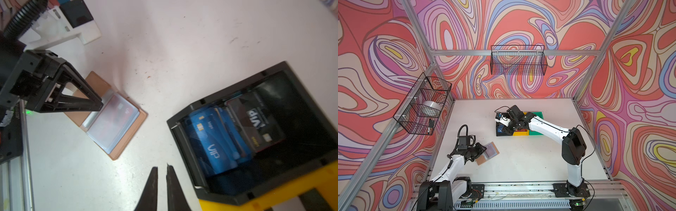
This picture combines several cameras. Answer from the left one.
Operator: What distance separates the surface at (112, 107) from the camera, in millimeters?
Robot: 238
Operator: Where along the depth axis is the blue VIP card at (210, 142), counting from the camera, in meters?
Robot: 0.203
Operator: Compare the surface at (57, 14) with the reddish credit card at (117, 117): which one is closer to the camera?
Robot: surface at (57, 14)
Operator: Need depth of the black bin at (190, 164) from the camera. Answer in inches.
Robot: 7.2
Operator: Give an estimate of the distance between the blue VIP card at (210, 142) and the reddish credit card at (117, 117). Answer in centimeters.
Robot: 17.9
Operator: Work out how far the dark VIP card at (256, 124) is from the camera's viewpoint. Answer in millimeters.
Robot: 199
